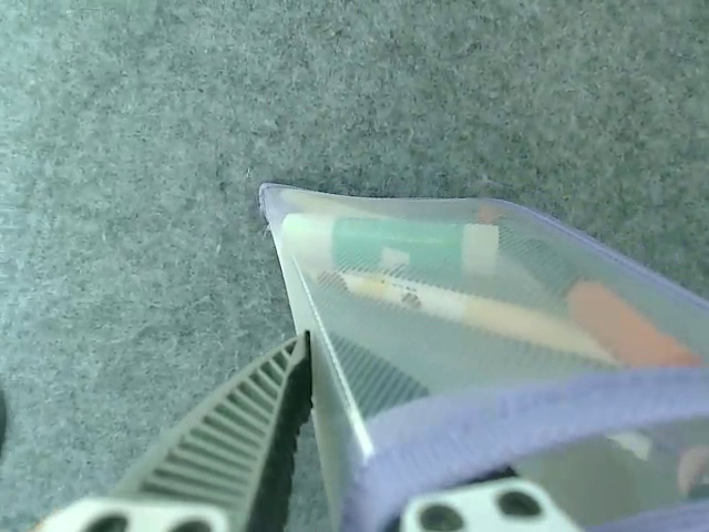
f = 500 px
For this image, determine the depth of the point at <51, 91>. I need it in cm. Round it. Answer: Close to 23 cm.
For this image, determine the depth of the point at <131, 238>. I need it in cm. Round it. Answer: Close to 25 cm.
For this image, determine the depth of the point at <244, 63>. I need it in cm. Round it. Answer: Close to 26 cm.
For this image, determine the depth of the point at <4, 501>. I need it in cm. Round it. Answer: Close to 24 cm.
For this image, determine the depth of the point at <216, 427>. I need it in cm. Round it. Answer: Close to 9 cm.
